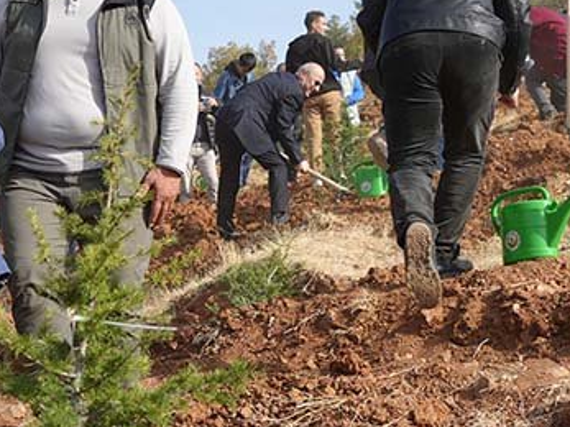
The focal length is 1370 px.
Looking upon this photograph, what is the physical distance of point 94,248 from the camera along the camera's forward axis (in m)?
2.83

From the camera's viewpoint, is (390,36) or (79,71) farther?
(390,36)

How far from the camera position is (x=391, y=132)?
21.2ft

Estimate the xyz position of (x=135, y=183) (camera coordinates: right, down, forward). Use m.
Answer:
(-0.53, -0.11, 4.83)

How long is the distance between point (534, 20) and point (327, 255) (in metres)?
8.47

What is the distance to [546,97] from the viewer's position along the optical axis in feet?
60.7

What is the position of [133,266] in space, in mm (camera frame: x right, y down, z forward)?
(-557, 196, 5009)

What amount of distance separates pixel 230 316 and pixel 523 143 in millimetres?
9090

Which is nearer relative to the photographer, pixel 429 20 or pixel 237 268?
pixel 429 20

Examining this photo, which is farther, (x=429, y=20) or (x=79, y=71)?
(x=429, y=20)

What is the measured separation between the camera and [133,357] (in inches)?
114

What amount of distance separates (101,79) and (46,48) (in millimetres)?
238

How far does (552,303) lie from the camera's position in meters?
6.05

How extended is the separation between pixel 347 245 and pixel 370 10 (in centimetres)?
400

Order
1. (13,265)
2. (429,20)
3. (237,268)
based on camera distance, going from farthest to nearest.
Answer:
(237,268) > (429,20) > (13,265)

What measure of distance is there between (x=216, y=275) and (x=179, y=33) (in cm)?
382

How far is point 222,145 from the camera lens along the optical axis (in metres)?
13.5

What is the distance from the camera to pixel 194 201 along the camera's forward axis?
18.0 metres

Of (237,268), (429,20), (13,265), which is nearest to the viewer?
(13,265)

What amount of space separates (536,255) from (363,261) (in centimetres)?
244

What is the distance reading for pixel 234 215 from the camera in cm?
1551

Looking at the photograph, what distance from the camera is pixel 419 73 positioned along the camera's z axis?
636 centimetres

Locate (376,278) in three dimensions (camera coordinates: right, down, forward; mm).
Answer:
(475, 343, 7312)
